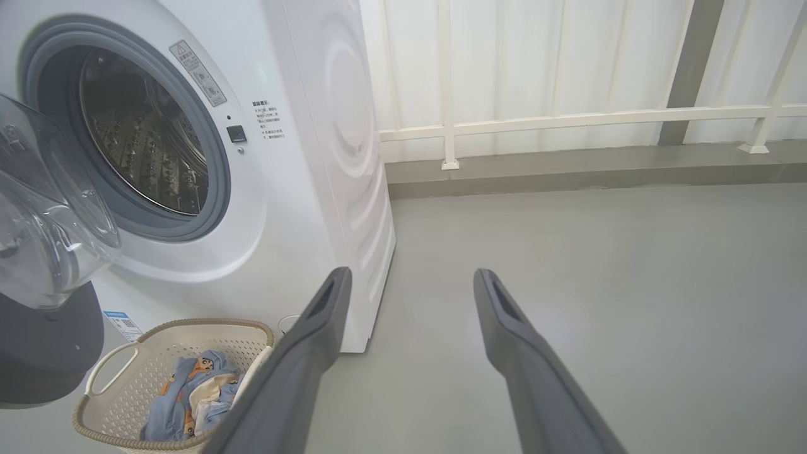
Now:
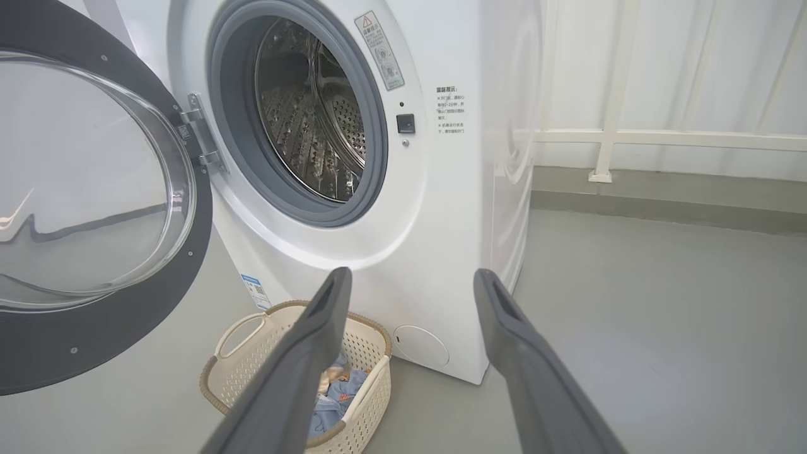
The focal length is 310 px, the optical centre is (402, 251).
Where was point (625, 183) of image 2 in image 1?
[470, 167]
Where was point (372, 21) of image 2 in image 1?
[185, 49]
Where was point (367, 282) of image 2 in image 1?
[236, 287]
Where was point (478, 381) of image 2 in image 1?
[361, 349]
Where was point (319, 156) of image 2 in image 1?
[173, 175]
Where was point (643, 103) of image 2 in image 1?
[471, 100]
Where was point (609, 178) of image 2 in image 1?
[457, 165]
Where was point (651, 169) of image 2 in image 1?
[490, 154]
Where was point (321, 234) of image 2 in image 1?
[181, 248]
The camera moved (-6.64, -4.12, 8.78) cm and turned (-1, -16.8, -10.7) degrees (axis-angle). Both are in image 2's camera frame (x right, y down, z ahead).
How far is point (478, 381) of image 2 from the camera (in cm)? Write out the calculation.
Same point in image 1: (361, 349)
Lens distortion: small
Corrected for the turn = (361, 349) rotated by (1, 16.8, 10.7) degrees = (435, 342)
Disparity in x = 435 - 478 = -43 px
Pixels from centre = 435 - 402 = 33 px
Depth = (focal length × move right - pixels from centre × move ahead) / disparity = (310 × (-6.64) - 33 × 8.78) / (-43) = (-2058.4 - 289.74) / (-43) = -2348.14 / (-43) = 54.6 cm
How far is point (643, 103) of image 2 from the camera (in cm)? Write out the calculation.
Same point in image 1: (471, 100)
Lens distortion: too large to triangulate
Depth by eye ≈ 97.0 cm
